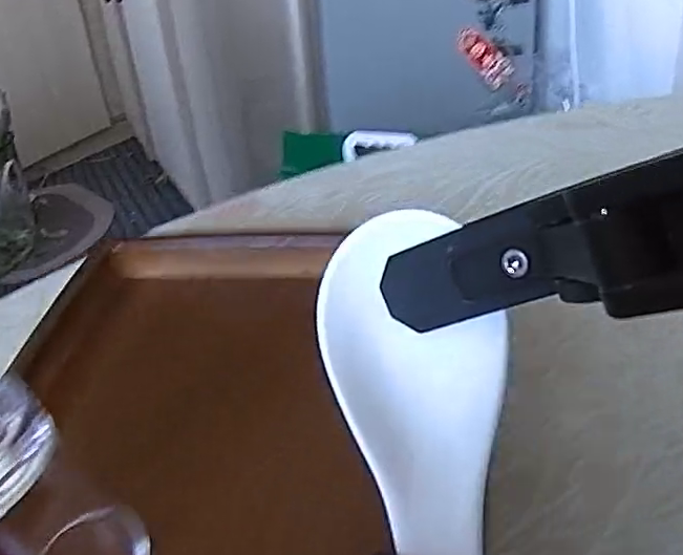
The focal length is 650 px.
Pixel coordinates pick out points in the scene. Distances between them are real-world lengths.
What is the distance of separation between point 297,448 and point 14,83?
6.395ft

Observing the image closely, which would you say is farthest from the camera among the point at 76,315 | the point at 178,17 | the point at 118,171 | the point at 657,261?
the point at 118,171

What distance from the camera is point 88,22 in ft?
5.80

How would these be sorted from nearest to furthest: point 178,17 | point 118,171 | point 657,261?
point 657,261 < point 178,17 < point 118,171

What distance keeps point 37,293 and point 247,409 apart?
0.17 meters

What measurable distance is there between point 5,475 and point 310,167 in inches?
30.01

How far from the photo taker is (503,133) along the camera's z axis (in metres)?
0.39

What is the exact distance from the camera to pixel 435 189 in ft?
1.11

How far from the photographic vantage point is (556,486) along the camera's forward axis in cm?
18.3

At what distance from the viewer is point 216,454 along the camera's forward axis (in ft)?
0.66

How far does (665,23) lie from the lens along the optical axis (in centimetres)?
77.4

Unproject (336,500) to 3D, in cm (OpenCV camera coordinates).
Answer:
(-0.2, 6.5, 18.0)

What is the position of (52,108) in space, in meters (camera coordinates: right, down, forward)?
(-0.911, -0.562, 1.847)

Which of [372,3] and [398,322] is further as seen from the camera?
[372,3]

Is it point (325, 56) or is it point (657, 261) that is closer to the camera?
point (657, 261)

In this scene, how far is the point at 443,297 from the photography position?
0.12 m

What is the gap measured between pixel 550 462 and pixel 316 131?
0.73 m

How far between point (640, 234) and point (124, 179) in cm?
185.5

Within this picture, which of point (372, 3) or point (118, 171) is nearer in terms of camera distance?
point (372, 3)

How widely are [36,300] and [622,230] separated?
0.31 meters

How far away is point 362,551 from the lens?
16.6cm

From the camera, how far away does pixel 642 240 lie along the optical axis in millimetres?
71

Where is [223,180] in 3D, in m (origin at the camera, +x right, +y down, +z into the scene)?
(-0.238, -0.199, 1.282)
